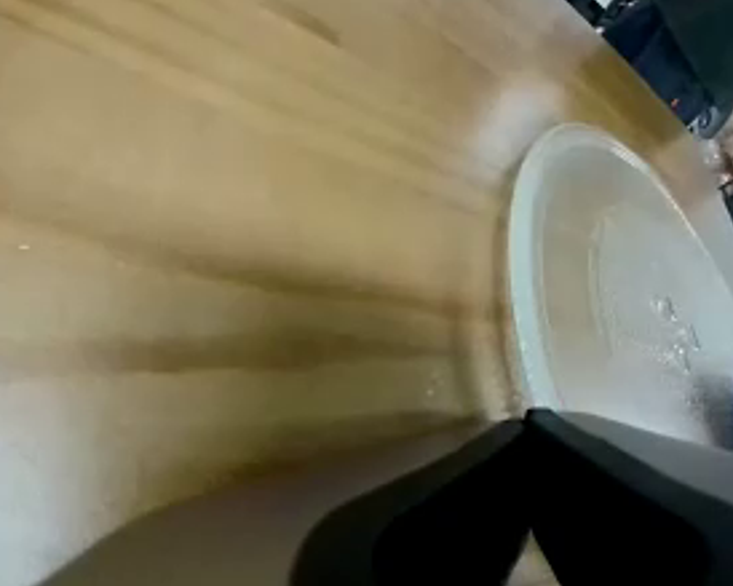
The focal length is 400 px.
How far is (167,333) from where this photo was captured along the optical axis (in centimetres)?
8.4

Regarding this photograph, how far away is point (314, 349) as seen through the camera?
9.6 cm

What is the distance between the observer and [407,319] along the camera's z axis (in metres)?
0.110

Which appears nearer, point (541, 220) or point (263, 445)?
point (263, 445)

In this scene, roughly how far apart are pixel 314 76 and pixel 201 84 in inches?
1.40

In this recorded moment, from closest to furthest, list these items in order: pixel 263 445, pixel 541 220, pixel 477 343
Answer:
1. pixel 263 445
2. pixel 477 343
3. pixel 541 220

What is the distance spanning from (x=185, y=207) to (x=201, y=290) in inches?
0.75

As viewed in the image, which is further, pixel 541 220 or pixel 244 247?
pixel 541 220

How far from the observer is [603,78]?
0.900 feet

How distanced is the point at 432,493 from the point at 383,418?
0.081 feet

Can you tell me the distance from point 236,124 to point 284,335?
5.5cm

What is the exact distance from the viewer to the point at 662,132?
1.053 feet

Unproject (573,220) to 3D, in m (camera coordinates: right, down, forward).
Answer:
(0.091, -0.031, 0.162)

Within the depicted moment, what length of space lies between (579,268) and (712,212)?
0.337m

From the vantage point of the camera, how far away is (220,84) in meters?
0.105

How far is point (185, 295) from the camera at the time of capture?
3.46 inches

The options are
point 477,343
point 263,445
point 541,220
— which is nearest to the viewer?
point 263,445

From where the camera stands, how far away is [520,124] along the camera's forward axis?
17.3 cm

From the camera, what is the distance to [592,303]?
0.147 meters

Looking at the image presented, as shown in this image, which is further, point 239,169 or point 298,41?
point 298,41

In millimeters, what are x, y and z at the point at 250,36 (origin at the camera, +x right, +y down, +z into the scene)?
(-40, -75, 114)

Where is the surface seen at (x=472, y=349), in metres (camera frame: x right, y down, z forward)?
(0.030, 0.017, 0.116)

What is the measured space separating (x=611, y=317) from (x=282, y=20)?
170 mm
